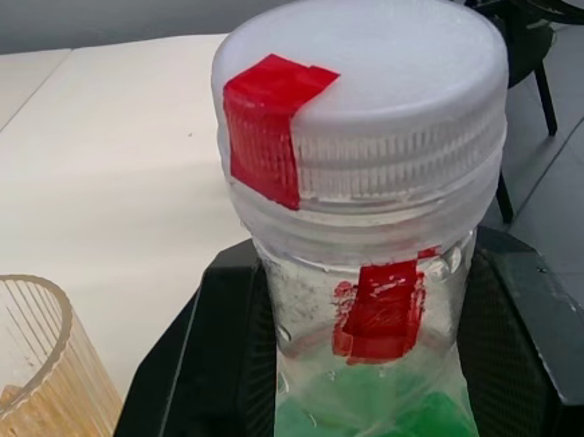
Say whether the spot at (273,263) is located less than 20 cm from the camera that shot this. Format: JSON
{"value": true}
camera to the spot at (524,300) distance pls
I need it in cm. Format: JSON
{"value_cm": 6.6}
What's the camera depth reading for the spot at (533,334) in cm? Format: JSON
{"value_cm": 6.1}
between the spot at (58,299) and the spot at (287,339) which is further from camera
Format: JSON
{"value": "spot at (58,299)"}
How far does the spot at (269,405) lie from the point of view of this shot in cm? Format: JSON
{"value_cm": 7.5}
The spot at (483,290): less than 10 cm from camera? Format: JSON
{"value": true}
